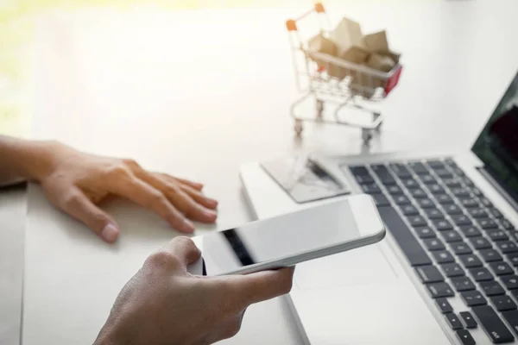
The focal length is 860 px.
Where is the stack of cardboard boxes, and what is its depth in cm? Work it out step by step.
Position in the image: (355, 53)
Opposite edges: (310, 40), (396, 64)
Apparent span = sqrt((396 - 310)**2 + (64 - 40)**2) = 89 px
Physical span ~ 8.0 cm
Depth = focal length * physical span / apparent span = 860 * 8.0 / 89 = 77.3 cm
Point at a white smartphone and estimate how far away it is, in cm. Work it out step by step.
Position in the image: (291, 237)
Opposite edges: (187, 268), (379, 216)
Apparent span = sqrt((379 - 187)**2 + (268 - 216)**2) = 199 px
Physical span ~ 13.7 cm
Depth = focal length * physical span / apparent span = 860 * 13.7 / 199 = 59.2 cm
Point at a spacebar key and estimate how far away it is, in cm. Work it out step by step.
Position in the image: (404, 237)
Opposite edges: (382, 207), (424, 264)
Apparent span = sqrt((424 - 382)**2 + (264 - 207)**2) = 71 px
Physical span ~ 5.5 cm
Depth = focal length * physical span / apparent span = 860 * 5.5 / 71 = 66.6 cm
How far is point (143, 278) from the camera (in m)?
0.573
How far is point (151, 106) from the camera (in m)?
0.855
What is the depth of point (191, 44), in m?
0.988
